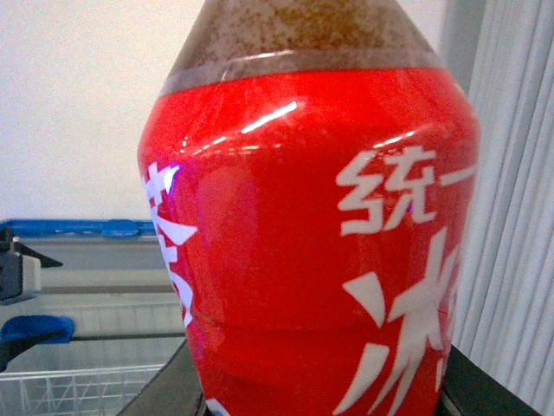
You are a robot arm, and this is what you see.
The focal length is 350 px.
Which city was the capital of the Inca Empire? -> Cusco
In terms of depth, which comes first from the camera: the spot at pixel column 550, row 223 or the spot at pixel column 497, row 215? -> spot at pixel column 550, row 223
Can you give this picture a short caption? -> Red-labelled bottle close to the camera
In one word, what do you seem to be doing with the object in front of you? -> Grasping
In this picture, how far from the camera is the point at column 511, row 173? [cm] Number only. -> 54.2
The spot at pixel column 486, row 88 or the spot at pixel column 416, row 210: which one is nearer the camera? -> spot at pixel column 416, row 210
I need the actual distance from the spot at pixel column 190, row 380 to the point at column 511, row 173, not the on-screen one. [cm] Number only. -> 62.1
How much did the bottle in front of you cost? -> Can't tell from the photo
